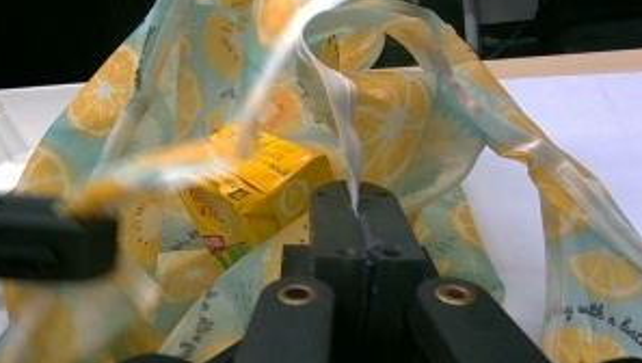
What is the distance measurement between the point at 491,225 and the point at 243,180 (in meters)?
0.17

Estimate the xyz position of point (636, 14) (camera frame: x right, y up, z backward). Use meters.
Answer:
(0.632, 0.336, -0.958)

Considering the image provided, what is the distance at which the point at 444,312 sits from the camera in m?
0.07

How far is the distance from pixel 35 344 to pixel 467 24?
1711 mm

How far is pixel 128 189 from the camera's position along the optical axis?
0.14 metres

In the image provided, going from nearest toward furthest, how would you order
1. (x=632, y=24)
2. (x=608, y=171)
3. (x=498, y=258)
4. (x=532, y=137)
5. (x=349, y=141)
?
(x=349, y=141)
(x=532, y=137)
(x=498, y=258)
(x=608, y=171)
(x=632, y=24)

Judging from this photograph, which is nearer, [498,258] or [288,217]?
[288,217]

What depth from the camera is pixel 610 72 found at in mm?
389

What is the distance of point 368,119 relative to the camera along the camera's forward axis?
0.14 meters

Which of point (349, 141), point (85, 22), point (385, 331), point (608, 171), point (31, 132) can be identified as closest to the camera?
point (385, 331)

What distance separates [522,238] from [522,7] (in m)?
1.52

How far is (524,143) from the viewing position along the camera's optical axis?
141mm

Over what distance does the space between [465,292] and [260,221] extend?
10.2 centimetres

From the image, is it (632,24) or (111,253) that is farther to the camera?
(632,24)

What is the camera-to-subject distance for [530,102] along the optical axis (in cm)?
38.1

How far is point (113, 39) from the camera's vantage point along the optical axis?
1603 millimetres

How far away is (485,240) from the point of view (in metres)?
0.27

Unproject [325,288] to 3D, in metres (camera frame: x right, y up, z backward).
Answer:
(0.001, -0.017, -0.072)

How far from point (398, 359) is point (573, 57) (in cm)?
44.6

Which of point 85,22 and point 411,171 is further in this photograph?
point 85,22

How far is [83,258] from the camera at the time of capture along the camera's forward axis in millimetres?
133

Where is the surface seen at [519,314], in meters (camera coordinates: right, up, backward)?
(0.094, -0.063, -0.224)
